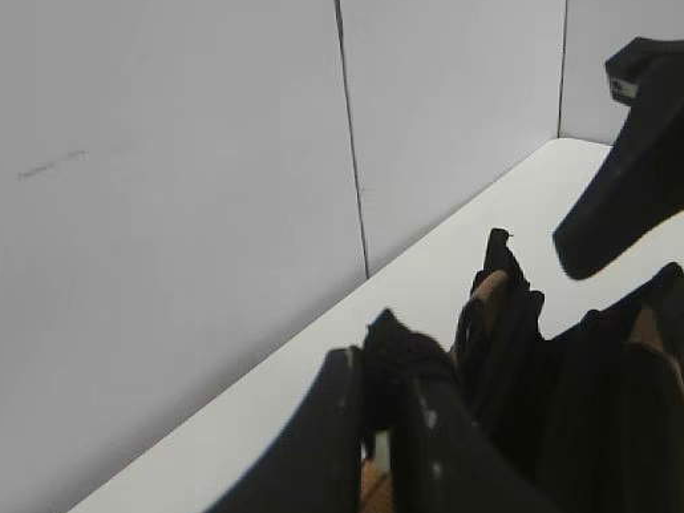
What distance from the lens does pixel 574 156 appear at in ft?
2.73

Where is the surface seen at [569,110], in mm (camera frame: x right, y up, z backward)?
(305, 195, -862)

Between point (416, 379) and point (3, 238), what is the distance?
355mm

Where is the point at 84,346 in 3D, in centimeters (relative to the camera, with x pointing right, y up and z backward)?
(-17.3, -6.0, -45.2)

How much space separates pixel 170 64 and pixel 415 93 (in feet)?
0.90

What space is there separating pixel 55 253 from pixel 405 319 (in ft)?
0.99

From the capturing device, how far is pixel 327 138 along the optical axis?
561mm

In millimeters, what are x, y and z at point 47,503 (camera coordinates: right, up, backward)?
(-201, -168, -468)

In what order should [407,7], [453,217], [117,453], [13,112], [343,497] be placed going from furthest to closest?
[453,217] > [407,7] > [117,453] > [13,112] > [343,497]

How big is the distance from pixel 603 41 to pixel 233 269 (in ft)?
1.82

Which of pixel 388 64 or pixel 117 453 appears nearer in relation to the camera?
pixel 117 453

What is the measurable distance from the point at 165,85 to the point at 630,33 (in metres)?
0.58

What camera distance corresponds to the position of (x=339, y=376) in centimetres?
10.5

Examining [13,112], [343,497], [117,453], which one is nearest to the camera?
[343,497]

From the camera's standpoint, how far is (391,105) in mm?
609

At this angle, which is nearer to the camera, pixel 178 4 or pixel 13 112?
pixel 13 112

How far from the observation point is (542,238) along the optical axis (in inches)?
26.76

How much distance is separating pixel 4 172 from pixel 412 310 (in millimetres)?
355

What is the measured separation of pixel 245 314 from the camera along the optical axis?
0.55 meters

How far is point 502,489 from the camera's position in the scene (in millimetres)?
76

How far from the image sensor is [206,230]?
497mm

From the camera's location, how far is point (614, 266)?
0.62m

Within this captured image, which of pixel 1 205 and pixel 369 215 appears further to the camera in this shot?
pixel 369 215
